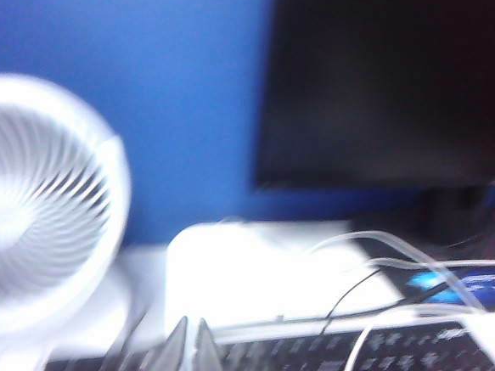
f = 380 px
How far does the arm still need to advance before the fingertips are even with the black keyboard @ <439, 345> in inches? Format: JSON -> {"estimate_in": 8}
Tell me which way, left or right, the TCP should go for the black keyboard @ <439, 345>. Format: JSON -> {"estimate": "right"}
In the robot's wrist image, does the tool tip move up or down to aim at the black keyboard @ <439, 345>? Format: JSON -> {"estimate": "down"}
